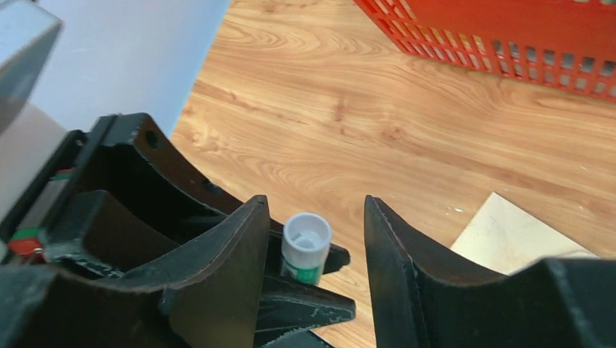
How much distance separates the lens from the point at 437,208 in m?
0.425

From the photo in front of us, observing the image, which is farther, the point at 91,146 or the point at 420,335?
the point at 91,146

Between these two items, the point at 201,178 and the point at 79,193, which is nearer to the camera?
the point at 79,193

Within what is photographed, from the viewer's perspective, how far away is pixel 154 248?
0.119m

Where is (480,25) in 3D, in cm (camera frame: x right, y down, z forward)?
(15.1, -13.0, 31.1)

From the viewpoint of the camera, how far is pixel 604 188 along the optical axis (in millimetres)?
350

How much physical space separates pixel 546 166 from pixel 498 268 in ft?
0.391

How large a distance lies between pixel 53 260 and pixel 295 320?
0.324 feet

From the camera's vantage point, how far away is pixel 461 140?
0.427 meters

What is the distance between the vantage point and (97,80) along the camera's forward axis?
607 millimetres

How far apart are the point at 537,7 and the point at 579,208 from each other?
0.709ft

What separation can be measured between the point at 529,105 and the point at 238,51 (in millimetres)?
468

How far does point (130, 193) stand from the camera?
135 millimetres

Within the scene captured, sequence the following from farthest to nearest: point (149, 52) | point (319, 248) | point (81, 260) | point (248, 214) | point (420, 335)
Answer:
point (149, 52)
point (319, 248)
point (248, 214)
point (81, 260)
point (420, 335)

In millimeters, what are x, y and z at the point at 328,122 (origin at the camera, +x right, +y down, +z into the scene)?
(30, -75, 524)

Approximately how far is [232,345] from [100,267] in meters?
0.042

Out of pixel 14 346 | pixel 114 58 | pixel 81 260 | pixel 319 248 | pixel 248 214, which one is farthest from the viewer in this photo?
pixel 114 58

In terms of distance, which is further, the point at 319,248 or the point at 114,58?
the point at 114,58

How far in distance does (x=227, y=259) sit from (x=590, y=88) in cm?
39.5

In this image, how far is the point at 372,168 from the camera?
1.561ft

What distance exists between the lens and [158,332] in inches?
2.20

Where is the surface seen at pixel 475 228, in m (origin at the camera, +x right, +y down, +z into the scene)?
(0.185, 0.060, 0.399)

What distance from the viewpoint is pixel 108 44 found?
60.0 cm
